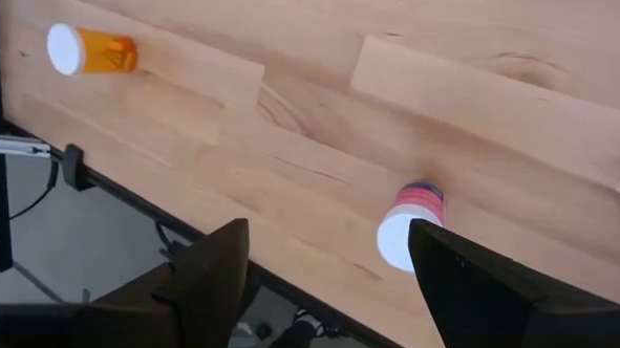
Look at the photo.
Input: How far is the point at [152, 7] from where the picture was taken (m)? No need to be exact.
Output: 0.33
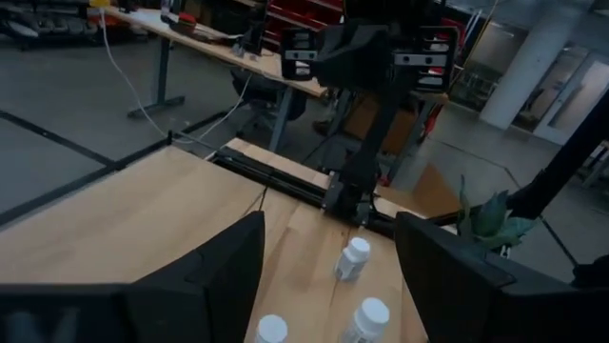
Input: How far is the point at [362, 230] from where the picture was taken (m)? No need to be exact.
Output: 0.78
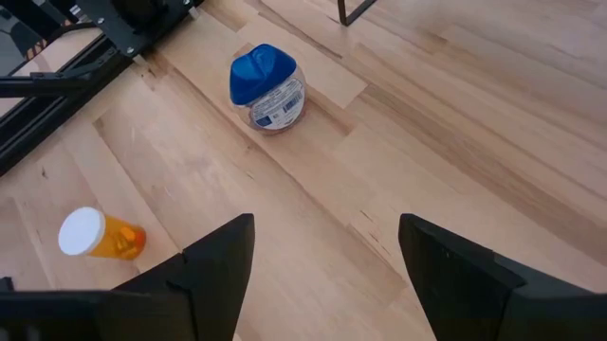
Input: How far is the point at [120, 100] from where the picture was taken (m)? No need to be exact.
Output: 0.43
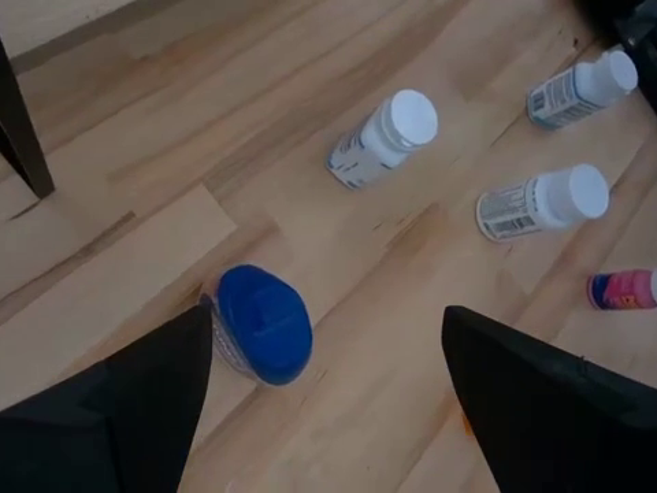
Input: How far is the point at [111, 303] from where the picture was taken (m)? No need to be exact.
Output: 0.27
